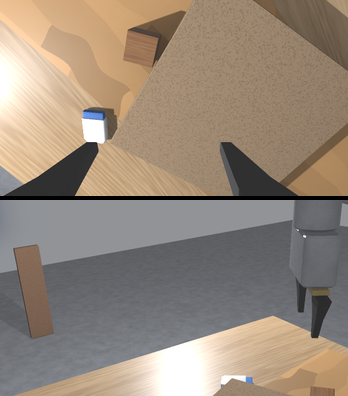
> Depth estimate for the plug at (94, 126), please.
11.1 inches
> Depth estimate for the cube at (141, 47), please.
8.4 inches
> Depth estimate for the box at (234, 96), please.
9.3 inches
> Depth estimate for the point at (292, 178), please.
12.6 inches
> Depth estimate for the point at (237, 9), please.
7.8 inches
> Depth estimate for the point at (121, 155), please.
12.4 inches
